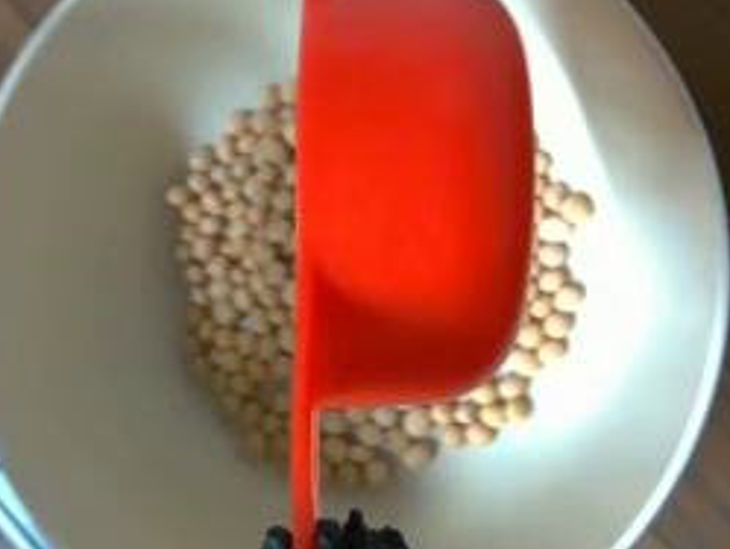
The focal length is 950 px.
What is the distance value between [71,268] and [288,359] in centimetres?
6.3

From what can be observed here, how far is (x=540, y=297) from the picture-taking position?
245 millimetres

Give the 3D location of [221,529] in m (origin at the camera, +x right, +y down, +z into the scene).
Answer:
(-0.036, 0.064, 0.235)

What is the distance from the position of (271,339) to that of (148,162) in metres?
0.059

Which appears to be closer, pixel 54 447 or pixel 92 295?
pixel 54 447

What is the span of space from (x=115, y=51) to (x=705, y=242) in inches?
5.52

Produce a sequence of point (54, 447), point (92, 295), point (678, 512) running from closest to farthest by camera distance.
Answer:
point (54, 447) < point (92, 295) < point (678, 512)

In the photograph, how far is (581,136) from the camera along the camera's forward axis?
0.746ft

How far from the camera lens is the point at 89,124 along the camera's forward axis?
23.4 centimetres

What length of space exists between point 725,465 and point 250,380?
0.444 ft

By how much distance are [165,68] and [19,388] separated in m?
0.088

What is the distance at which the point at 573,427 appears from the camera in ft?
0.768

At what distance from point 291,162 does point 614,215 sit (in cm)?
8.5

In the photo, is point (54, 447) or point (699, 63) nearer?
point (54, 447)

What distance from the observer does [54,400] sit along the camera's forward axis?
23.0 cm

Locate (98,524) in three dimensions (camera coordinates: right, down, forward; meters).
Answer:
(-0.063, 0.058, 0.219)

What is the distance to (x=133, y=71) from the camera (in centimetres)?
23.5

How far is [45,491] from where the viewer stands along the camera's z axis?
0.711 ft

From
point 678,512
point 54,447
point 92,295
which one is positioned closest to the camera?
point 54,447

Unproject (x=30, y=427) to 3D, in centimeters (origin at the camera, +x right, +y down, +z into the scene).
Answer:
(-8.0, 3.7, 22.3)

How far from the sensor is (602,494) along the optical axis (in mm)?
200

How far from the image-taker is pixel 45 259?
0.233 m

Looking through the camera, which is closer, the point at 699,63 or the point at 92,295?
the point at 92,295
